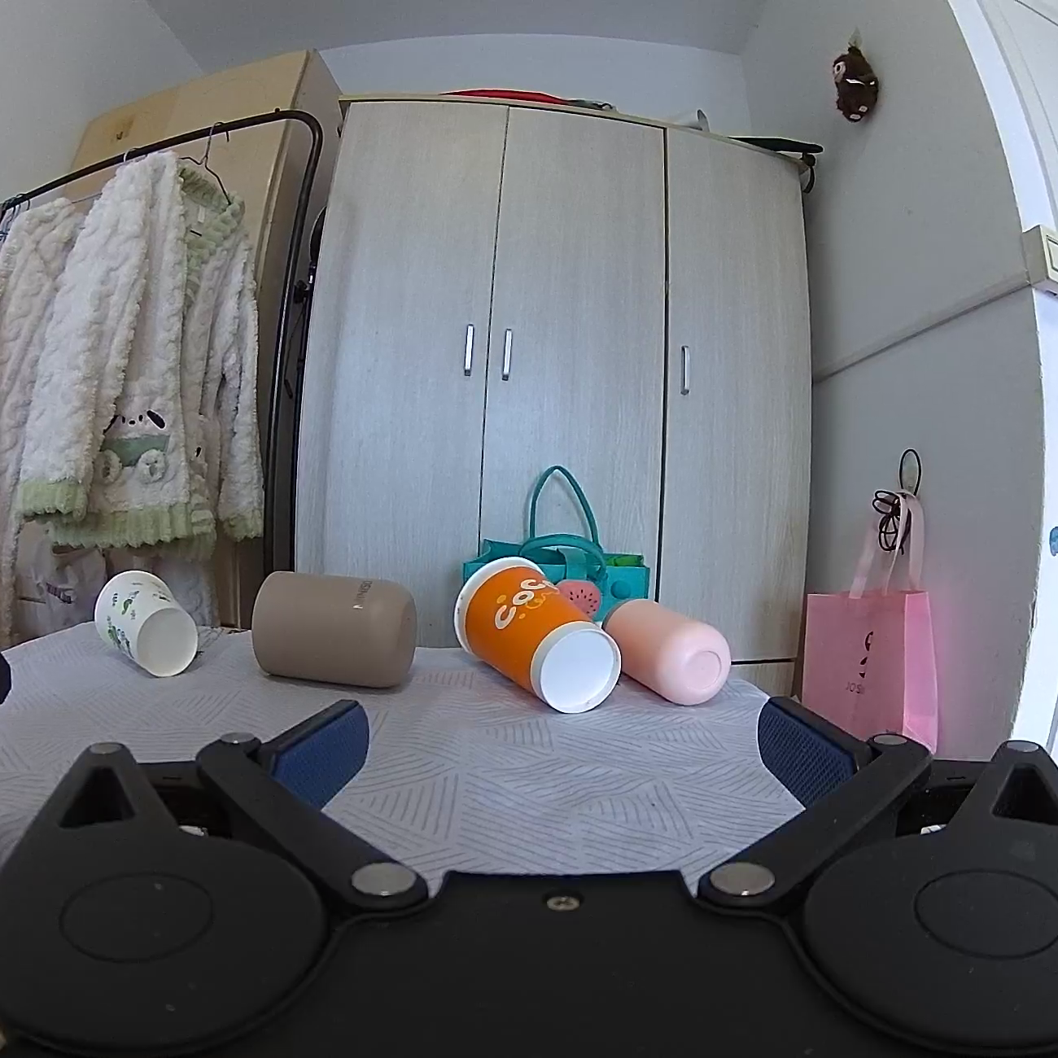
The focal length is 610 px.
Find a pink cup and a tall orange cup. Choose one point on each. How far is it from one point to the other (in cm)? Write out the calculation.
Pink cup: at (677, 655), depth ≈ 40.5 cm
Tall orange cup: at (510, 618), depth ≈ 42.4 cm
Gap across the image ≈ 11.7 cm
Depth gap = 42.4 − 40.5 = 1.9 cm
Distance = √(gap across the image² + depth gap²) = √(11.7² + 1.9²) = 11.9 cm
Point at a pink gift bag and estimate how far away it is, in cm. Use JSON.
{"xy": [867, 659], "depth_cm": 91.0}
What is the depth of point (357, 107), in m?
0.98
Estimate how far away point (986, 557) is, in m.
0.72
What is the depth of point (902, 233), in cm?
87.9
